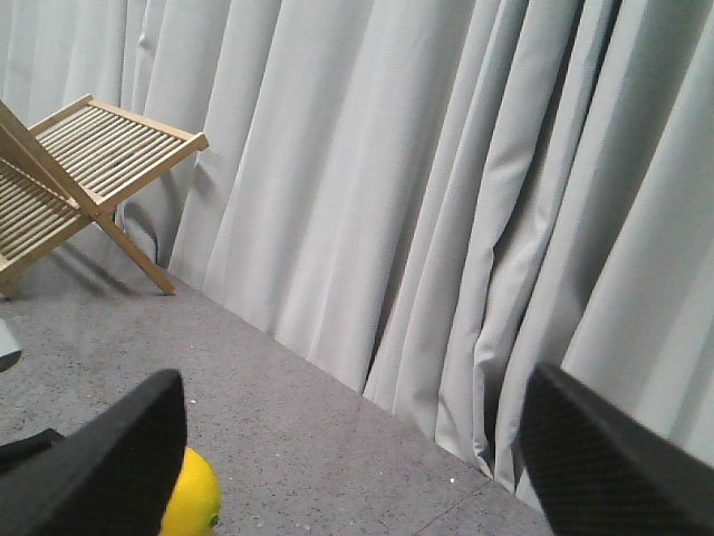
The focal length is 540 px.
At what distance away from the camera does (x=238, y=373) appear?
28.14 inches

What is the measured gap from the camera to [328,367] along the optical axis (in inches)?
31.07

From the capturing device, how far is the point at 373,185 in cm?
72.7

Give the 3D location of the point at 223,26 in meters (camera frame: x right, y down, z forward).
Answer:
(-0.236, -0.393, 0.941)

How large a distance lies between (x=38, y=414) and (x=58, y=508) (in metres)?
0.548

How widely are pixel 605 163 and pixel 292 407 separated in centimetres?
44.4

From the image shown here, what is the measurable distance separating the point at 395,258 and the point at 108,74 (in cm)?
74.4

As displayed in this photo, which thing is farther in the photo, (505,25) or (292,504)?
(505,25)

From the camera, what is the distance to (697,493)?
7.0cm

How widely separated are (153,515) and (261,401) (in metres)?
0.596

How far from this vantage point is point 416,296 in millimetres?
674

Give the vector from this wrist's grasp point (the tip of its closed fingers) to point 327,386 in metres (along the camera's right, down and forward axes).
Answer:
(-0.047, 0.146, 0.627)

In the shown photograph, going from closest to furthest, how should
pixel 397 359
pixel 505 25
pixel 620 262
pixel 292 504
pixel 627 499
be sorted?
pixel 627 499 → pixel 292 504 → pixel 620 262 → pixel 505 25 → pixel 397 359

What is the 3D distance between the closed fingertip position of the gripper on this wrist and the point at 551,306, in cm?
49.6

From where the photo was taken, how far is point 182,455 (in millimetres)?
98

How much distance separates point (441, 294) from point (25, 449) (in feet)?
1.524

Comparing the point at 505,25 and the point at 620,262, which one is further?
the point at 505,25

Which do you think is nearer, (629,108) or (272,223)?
(629,108)

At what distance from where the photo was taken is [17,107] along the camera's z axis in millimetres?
1342

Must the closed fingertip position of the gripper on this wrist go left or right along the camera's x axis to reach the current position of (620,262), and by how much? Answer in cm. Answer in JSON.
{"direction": "right", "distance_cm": 25.3}

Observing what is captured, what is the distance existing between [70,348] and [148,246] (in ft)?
1.363

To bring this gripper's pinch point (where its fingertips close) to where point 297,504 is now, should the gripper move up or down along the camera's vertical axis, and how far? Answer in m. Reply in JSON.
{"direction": "down", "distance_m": 0.193}

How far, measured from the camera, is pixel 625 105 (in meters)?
0.536

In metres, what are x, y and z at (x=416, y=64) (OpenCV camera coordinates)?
(0.070, -0.242, 0.690)

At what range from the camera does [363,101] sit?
771 millimetres

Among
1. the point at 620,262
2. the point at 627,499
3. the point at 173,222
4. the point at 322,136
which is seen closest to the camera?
the point at 627,499

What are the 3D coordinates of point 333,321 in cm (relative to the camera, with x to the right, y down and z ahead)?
(-4.1, 9.3, 78.2)
